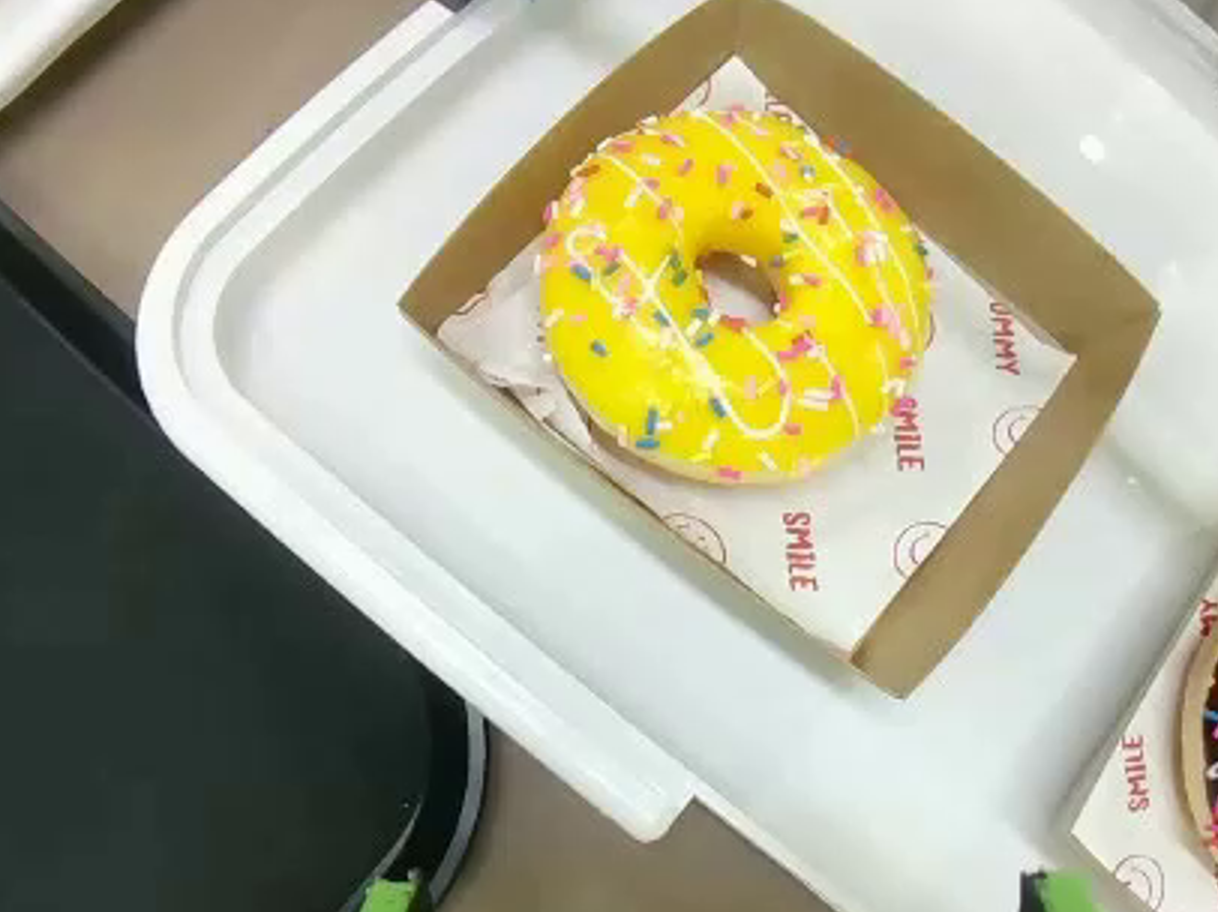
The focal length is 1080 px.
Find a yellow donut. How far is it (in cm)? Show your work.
Location: (715, 394)
Edges: (541, 295), (928, 295)
Apparent size = 928 − 541 = 387 px
Physical size ≈ 9.1 cm
Depth = focal length × physical size ÷ apparent size = 1080 × 9.1 ÷ 387 = 25.4 cm
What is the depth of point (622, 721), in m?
0.234
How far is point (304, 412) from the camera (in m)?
0.245
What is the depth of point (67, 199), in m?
0.253
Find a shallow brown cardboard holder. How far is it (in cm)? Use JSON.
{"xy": [955, 184], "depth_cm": 26.4}
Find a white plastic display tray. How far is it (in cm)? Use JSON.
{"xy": [568, 619], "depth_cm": 24.9}
